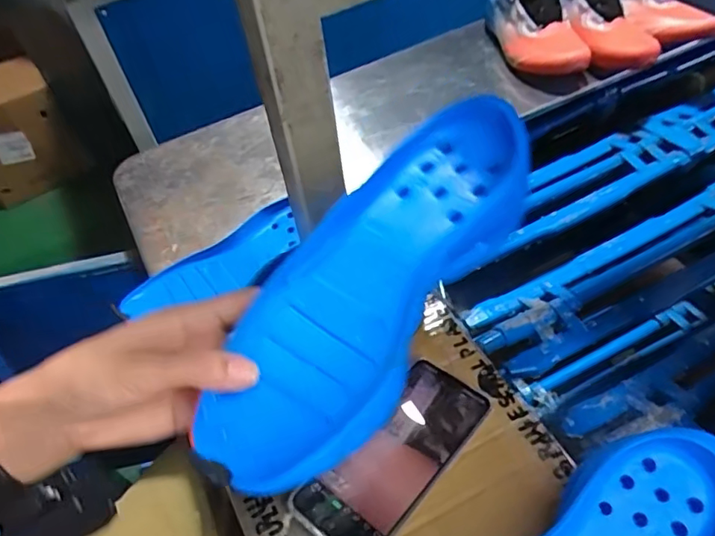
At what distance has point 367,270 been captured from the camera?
0.288m

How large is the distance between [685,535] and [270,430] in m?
0.243

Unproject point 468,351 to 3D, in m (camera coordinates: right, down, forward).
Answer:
(0.097, 0.073, 0.475)

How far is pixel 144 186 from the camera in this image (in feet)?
2.329

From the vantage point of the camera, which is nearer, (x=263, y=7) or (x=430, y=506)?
(x=263, y=7)

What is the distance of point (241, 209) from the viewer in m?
0.663

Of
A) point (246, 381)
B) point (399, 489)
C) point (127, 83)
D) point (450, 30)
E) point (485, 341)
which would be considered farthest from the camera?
point (127, 83)

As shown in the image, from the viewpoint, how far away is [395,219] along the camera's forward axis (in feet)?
0.983

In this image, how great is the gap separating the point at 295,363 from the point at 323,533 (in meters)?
0.171

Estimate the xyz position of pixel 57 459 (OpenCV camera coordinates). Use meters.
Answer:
(-0.160, 0.102, 0.283)

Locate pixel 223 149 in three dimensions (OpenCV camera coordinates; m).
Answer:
(-0.177, -0.155, 0.738)

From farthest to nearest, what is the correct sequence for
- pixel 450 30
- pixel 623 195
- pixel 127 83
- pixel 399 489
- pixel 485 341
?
pixel 127 83 → pixel 450 30 → pixel 623 195 → pixel 485 341 → pixel 399 489

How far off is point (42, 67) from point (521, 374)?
2.246 m

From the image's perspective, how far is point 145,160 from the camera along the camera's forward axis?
2.386ft

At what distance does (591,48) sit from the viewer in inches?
27.47

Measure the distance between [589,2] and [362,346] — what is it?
0.650 meters

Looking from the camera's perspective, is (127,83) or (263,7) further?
(127,83)

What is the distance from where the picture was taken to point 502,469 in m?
0.402

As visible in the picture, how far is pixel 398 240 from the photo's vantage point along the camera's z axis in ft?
0.958

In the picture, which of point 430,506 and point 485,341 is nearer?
point 430,506

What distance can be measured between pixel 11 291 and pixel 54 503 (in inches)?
19.89

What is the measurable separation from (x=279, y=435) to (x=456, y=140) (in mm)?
187

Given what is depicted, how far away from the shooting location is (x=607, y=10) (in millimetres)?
729
